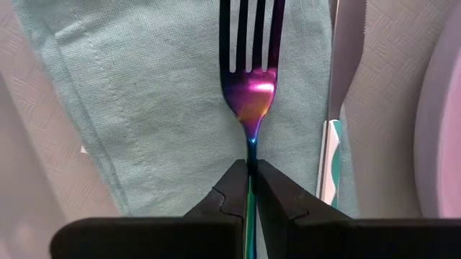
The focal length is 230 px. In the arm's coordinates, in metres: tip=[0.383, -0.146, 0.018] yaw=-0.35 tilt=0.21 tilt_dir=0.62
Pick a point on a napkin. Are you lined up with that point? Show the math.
Napkin: at (144, 108)
Going straight down, the gripper lands at: (249, 164)
Error right in the image ≈ -0.051 m
Error up in the image ≈ 0.029 m
Image right, in the arm's axes = (cos(yaw), sin(yaw)) = (cos(-0.35), sin(-0.35)) = (0.939, -0.343)
Image up, in the arm's axes = (-sin(yaw), cos(yaw)) = (0.343, 0.939)
Move = error right × image right + error up × image up = -0.051 × (0.939, -0.343) + 0.029 × (0.343, 0.939) = (-0.038, 0.045) m
Goal = tip + move = (0.383, -0.146) + (-0.038, 0.045) = (0.345, -0.101) m
Length of the move = √((-0.038)² + 0.045²) = 0.059 m
Lined up (within 0.02 m)? 0.059 ≥ 0.02, so no
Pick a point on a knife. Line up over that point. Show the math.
Knife: at (333, 129)
Going straight down, the gripper lands at: (249, 164)
Error right in the image ≈ 0.041 m
Error up in the image ≈ 0.018 m
Image right, in the arm's axes = (cos(yaw), sin(yaw)) = (cos(-0.35), sin(-0.35)) = (0.939, -0.343)
Image up, in the arm's axes = (-sin(yaw), cos(yaw)) = (0.343, 0.939)
Move = error right × image right + error up × image up = 0.041 × (0.939, -0.343) + 0.018 × (0.343, 0.939) = (0.045, 0.003) m
Goal = tip + move = (0.383, -0.146) + (0.045, 0.003) = (0.428, -0.143) m
Length of the move = √(0.045² + 0.003²) = 0.045 m
Lined up before moving (within 0.02 m)? 0.045 ≥ 0.02, so no
